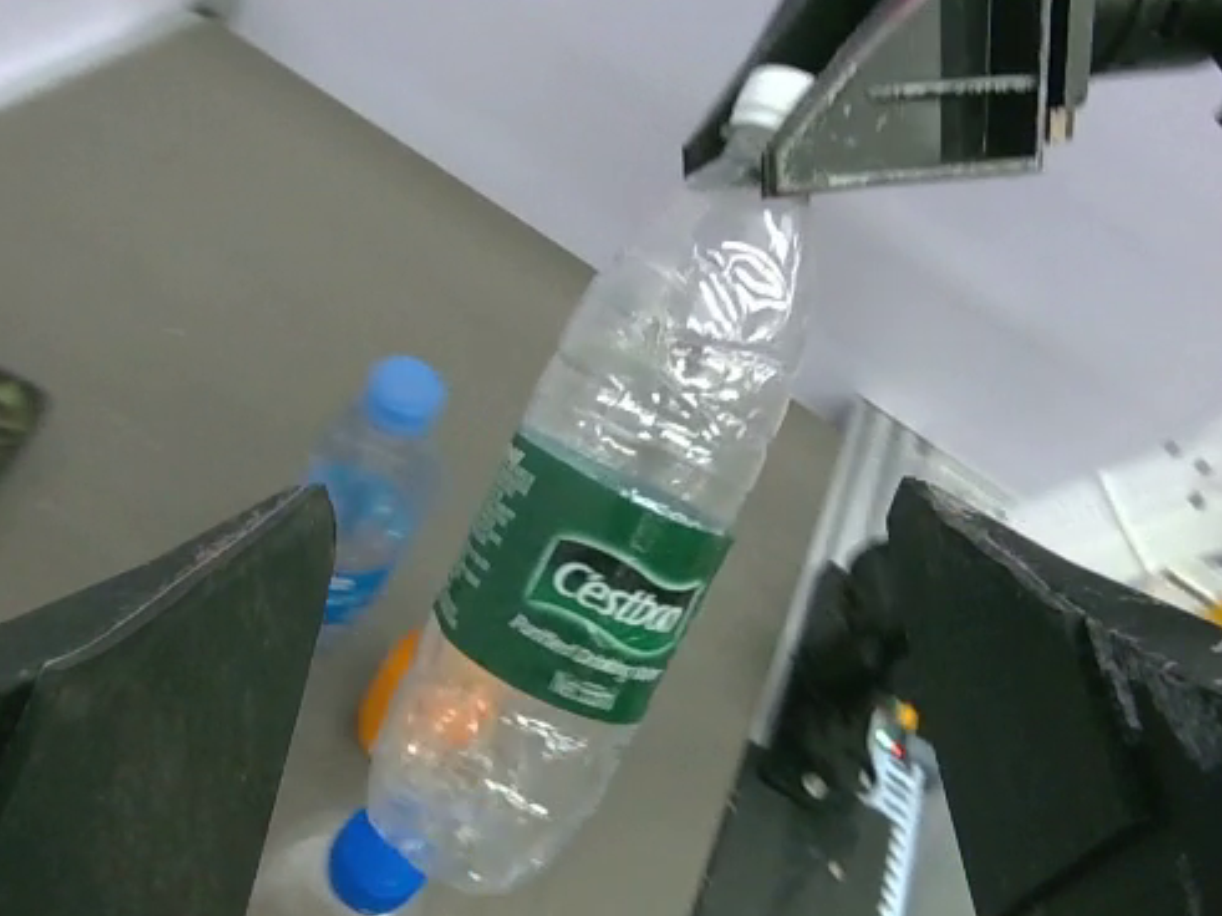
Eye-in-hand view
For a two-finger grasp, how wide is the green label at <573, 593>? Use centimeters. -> 6.0
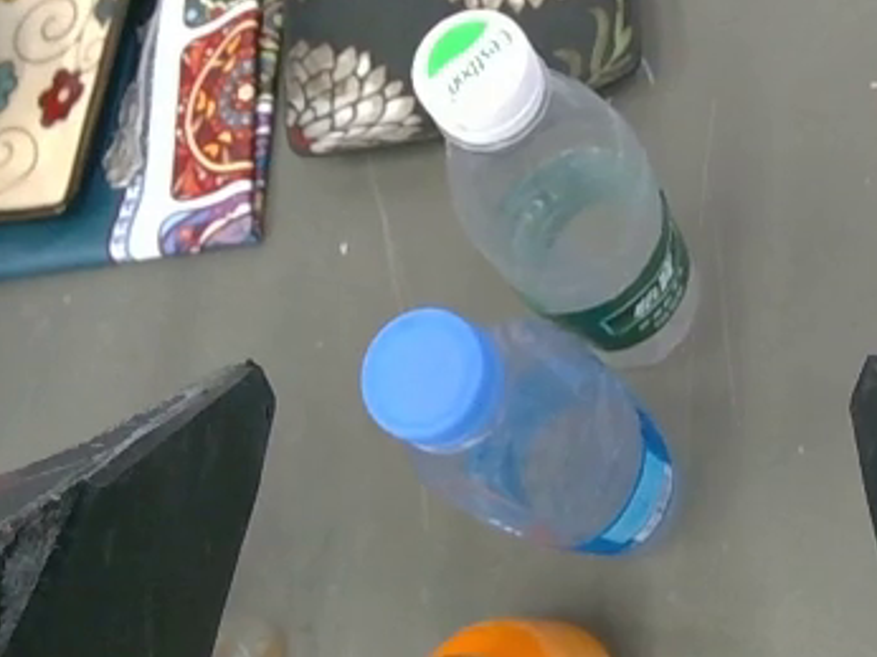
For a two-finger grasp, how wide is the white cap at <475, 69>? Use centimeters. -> 3.1
